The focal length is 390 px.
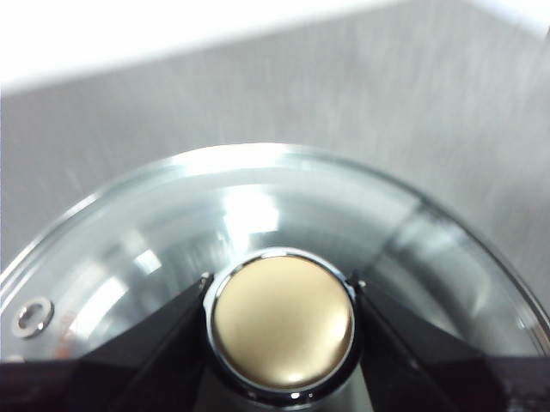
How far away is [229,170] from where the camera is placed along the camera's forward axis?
8.66 inches

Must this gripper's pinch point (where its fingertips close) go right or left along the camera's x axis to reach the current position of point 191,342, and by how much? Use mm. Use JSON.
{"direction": "left", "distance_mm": 23}

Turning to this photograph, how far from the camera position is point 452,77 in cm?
60.5

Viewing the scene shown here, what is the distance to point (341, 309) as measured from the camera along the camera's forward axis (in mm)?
101

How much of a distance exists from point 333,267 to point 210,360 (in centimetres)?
4.1

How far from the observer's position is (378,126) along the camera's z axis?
1.708 ft

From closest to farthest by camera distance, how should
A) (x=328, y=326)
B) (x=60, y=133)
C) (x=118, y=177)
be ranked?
(x=328, y=326) → (x=118, y=177) → (x=60, y=133)

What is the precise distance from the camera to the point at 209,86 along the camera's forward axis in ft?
1.830

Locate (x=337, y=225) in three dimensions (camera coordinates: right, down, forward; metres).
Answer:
(0.029, 0.010, 0.201)

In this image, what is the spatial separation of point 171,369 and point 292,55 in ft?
1.988

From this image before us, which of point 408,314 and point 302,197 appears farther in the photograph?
point 302,197

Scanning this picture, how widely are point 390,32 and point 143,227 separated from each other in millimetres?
642

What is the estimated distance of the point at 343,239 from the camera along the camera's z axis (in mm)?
196

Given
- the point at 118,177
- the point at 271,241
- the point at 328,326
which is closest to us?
the point at 328,326

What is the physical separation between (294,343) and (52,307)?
125 mm

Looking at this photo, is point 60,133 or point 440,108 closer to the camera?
point 60,133

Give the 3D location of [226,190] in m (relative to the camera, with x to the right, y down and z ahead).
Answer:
(-0.030, -0.009, 0.211)

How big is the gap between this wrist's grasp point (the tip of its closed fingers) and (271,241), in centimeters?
6.2

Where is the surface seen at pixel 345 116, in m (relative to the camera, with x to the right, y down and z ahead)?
(0.088, -0.123, 0.531)

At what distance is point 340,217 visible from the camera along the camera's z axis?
0.205 metres

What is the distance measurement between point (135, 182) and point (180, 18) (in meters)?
0.493

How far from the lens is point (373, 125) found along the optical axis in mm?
521

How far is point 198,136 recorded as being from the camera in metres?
0.487

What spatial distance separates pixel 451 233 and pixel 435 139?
348 mm

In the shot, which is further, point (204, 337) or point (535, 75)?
point (535, 75)

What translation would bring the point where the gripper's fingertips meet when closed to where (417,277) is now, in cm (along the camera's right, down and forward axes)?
(6.4, 0.7, 5.1)

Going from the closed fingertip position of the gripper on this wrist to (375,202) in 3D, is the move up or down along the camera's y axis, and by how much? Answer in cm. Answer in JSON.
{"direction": "up", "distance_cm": 2.9}
